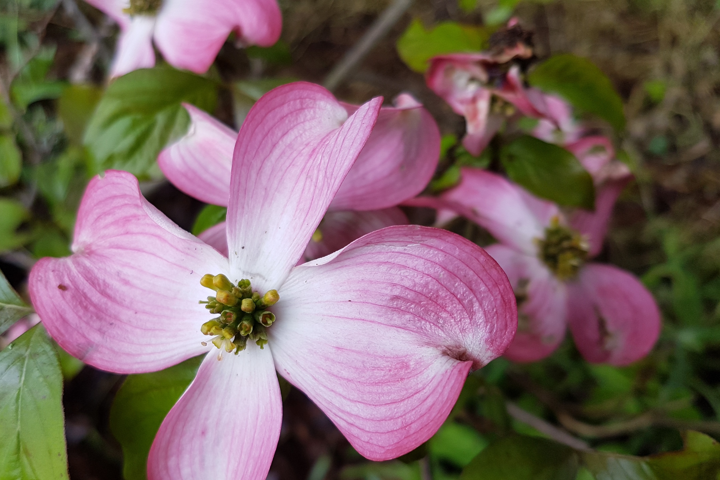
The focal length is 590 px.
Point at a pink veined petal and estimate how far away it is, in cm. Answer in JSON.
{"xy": [393, 333], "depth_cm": 10.2}
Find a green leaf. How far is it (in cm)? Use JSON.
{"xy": [147, 413], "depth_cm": 11.8}
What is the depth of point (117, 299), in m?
0.111
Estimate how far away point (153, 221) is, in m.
0.108
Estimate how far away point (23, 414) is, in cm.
10.8
